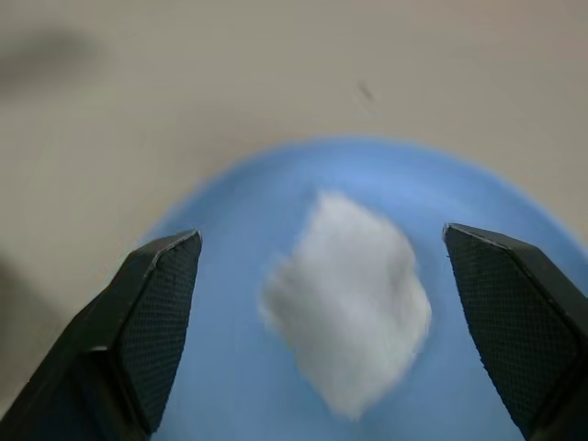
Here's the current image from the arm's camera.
Next: depth of pixel [52, 324] minus depth of pixel [129, 329]. Give it in centimeters.
7.7
What's the distance to the crumpled white tissue at pixel [346, 311] from the camera position in centimeters?
12.4
Compute the depth of pixel [118, 356] in camera coordinates. Give it in centimeters.
5.7
Work out how far pixel [184, 284] is from the camera's viewpoint. Give it in centimeters.
8.8
Tell me how far into the scene pixel [530, 212] sits, measured from the camera. Give it in centimeters.
14.7
Seen from the camera, which is farther off, pixel [507, 179] or pixel [339, 237]?
pixel [507, 179]
I want to know how far the crumpled white tissue at pixel [346, 311] is from pixel [118, 356]. Give it in centimeters.
8.2
